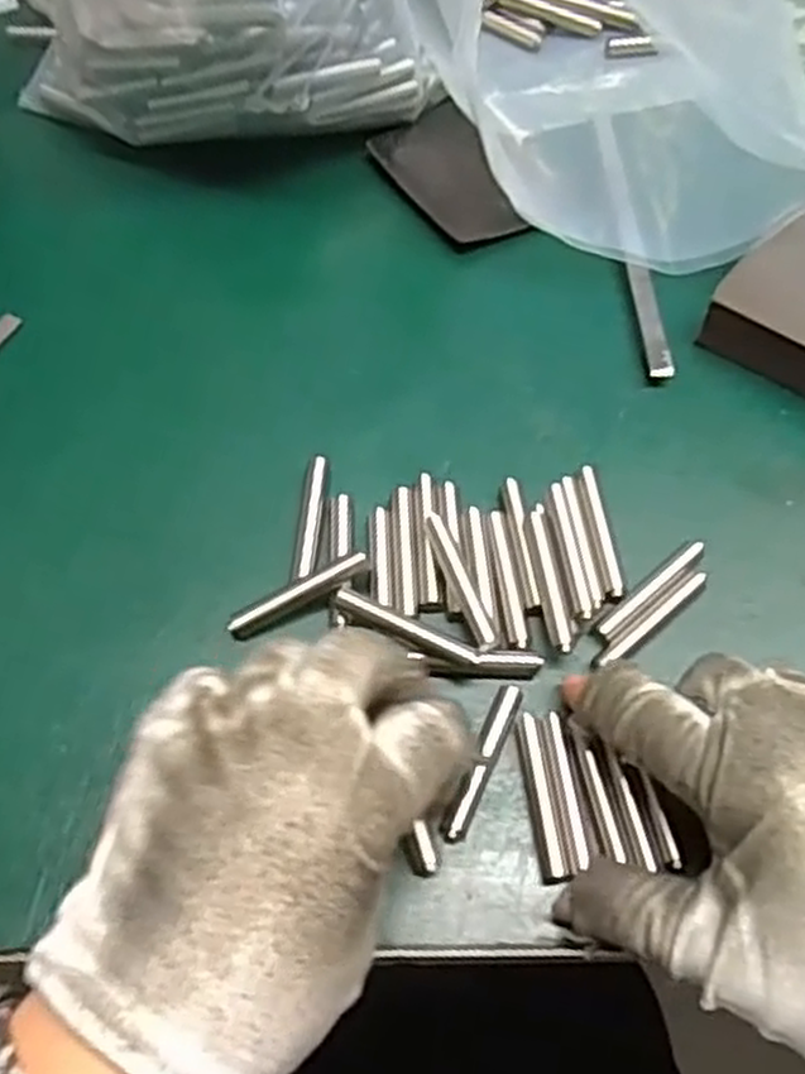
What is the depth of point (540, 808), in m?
0.285
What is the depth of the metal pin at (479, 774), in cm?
29.5
